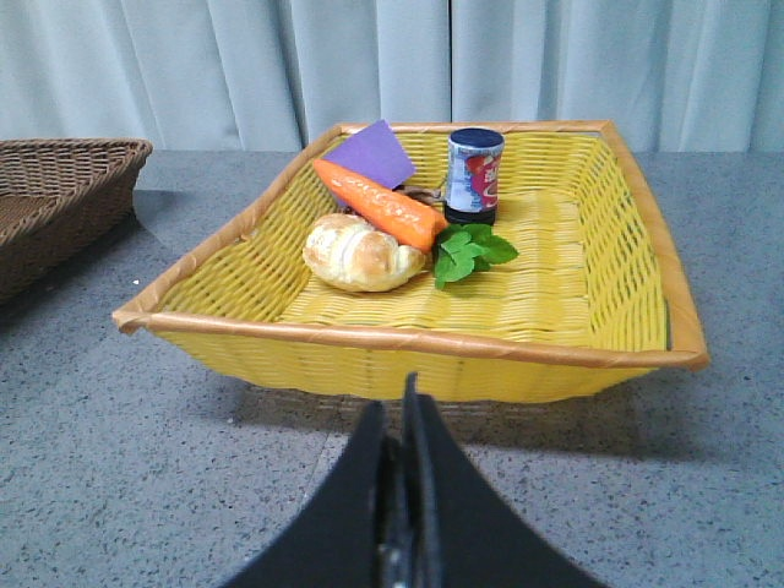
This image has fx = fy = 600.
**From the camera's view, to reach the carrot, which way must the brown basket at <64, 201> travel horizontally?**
right

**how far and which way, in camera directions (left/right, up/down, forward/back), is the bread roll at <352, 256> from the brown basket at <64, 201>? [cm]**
right: 24.3 centimeters, then down: 4.8 centimeters, then back: 7.6 centimeters

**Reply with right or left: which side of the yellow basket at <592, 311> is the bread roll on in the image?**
left

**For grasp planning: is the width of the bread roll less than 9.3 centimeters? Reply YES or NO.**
YES

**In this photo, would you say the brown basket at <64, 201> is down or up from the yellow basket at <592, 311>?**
up

